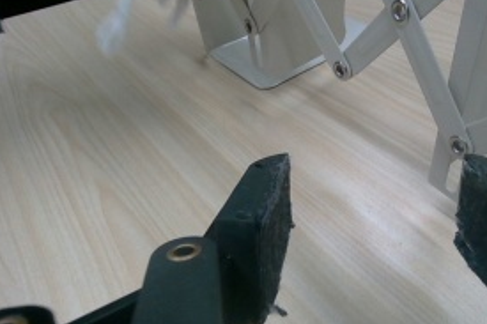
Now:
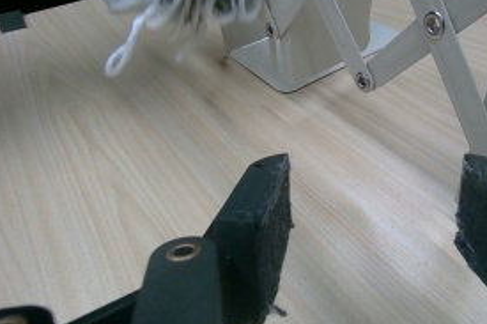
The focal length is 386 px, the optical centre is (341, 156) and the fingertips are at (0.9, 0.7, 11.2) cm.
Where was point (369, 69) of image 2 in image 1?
[345, 58]
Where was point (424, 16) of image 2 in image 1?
[391, 4]
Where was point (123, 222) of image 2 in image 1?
[107, 218]
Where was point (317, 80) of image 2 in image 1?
[295, 76]
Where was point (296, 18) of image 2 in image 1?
[274, 13]
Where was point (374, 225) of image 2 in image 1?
[351, 211]
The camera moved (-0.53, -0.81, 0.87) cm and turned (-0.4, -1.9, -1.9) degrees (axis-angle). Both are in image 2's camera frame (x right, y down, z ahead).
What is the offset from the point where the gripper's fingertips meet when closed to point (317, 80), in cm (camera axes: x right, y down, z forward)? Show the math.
In image 1: (295, 76)
Lens distortion: small
With the camera's turn undone = (295, 76) rotated by (0.4, 1.9, 1.9) degrees = (311, 72)
Disparity in y = 72 - 80 = -8 px, too small to triangulate
Depth by eye ≈ 30.1 cm
Right of the camera = (x - centre x) · depth / focal length = (317 - 341) · 30.1 / 386 = -1.9 cm
Down from the camera = (y - centre y) · depth / focal length = (80 - 156) · 30.1 / 386 = -5.9 cm
Offset = (right, down, depth) - fingertips = (-1.9, -5.9, 30.1) - (0.9, 0.7, 11.2) = (-2.8, -6.6, 18.9) cm
Between the fingers? no
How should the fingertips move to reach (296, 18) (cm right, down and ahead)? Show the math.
In image 1: (274, 13)
Lens distortion: small
With the camera's turn undone = (274, 13) rotated by (0.4, 1.9, 1.9) degrees = (292, 9)
Disparity in y = 9 - 18 = -9 px, too small to triangulate
Depth by eye ≈ 22.5 cm
Right of the camera = (x - centre x) · depth / focal length = (296 - 341) · 22.5 / 386 = -2.6 cm
Down from the camera = (y - centre y) · depth / focal length = (18 - 156) · 22.5 / 386 = -8.0 cm
Offset = (right, down, depth) - fingertips = (-2.6, -8.0, 22.5) - (0.9, 0.7, 11.2) = (-3.5, -8.7, 11.3) cm
Between the fingers? no
